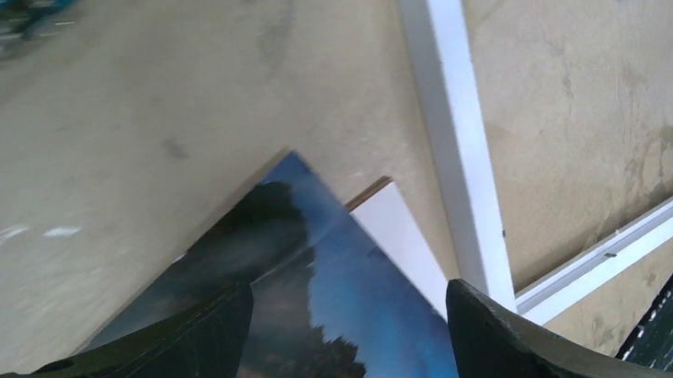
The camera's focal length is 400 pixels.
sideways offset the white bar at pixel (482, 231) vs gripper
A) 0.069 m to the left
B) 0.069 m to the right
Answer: B)
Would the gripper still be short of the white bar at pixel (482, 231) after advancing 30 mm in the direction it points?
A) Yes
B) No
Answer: A)
